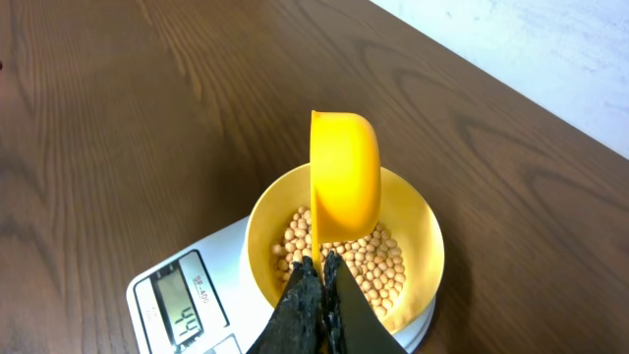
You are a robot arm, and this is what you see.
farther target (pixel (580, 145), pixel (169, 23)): pixel (169, 23)
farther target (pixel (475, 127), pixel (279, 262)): pixel (475, 127)
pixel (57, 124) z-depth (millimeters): 374
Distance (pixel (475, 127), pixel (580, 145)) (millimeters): 112
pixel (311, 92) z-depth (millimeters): 407
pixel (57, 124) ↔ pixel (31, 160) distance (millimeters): 56
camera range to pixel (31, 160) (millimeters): 340
